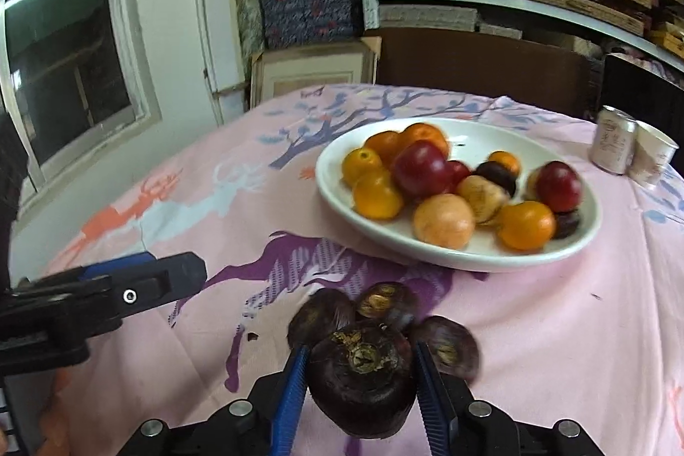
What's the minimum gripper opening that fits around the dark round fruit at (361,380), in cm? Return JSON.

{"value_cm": 3.9}

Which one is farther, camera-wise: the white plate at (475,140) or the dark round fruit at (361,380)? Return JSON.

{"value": "white plate"}

